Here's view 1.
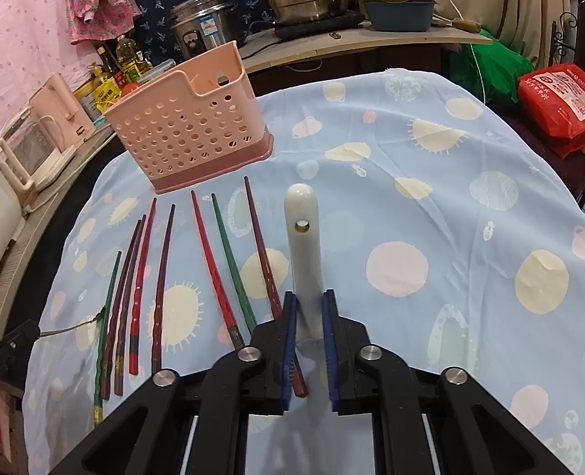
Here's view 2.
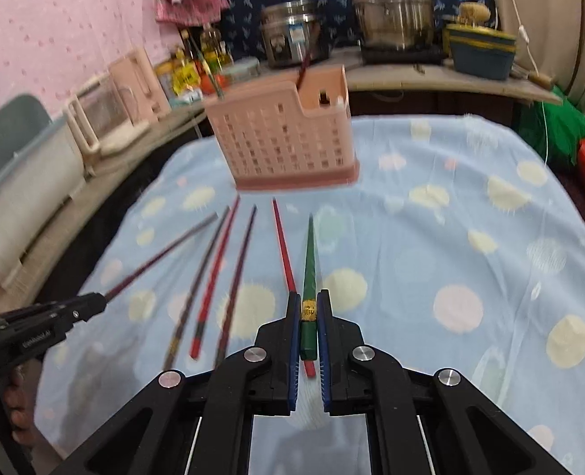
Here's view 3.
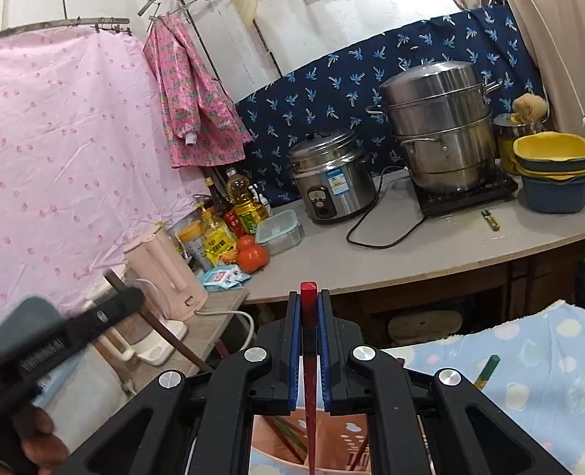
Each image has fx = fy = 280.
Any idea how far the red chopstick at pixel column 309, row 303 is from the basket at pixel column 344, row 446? 27.3 centimeters
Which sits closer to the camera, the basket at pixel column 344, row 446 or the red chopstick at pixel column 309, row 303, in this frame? the red chopstick
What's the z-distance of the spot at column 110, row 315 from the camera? 13.8 centimeters
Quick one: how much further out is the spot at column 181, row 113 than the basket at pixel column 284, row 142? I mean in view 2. 35.5 centimeters
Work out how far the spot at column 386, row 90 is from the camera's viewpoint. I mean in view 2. 66.0 centimeters
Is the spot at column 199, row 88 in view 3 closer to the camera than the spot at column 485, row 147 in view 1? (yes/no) no
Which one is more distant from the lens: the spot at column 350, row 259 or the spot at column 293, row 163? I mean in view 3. the spot at column 293, row 163
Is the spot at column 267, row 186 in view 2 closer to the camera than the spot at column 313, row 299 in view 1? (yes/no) no
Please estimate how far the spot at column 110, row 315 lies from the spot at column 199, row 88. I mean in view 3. 104.2 centimeters
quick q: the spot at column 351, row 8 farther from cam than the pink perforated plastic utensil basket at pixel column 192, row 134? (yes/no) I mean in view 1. yes
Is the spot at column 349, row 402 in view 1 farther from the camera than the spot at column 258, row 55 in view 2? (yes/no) no
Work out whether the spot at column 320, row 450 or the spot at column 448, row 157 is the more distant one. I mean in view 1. the spot at column 448, row 157
